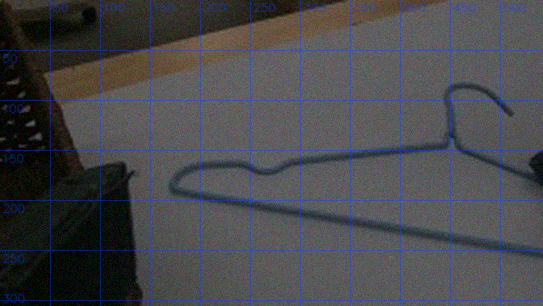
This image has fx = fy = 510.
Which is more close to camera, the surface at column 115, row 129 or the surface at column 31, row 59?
surface at column 31, row 59
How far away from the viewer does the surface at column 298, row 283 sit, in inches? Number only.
11.8
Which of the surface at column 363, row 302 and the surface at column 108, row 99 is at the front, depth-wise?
surface at column 363, row 302
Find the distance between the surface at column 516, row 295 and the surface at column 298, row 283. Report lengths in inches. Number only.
5.1
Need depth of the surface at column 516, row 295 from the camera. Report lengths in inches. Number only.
11.5
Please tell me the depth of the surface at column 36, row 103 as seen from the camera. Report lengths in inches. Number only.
12.5
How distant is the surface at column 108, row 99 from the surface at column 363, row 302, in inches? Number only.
11.2
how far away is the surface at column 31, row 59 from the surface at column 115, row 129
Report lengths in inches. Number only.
6.0
